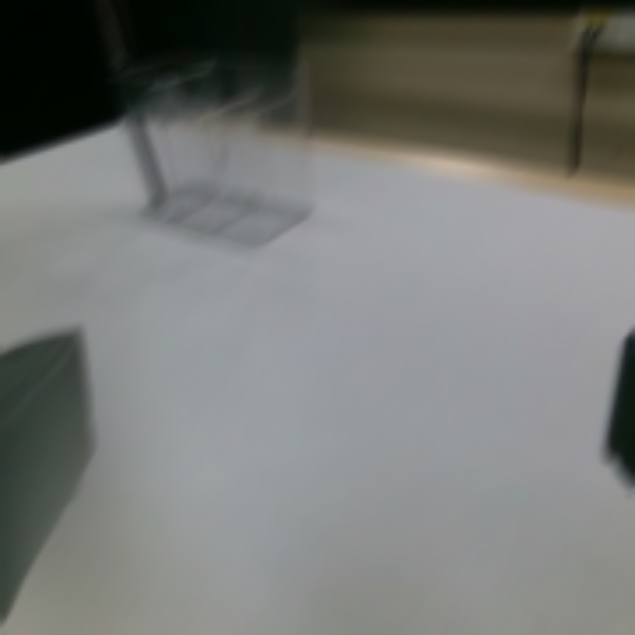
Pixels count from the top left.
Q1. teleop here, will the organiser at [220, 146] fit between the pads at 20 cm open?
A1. Yep.

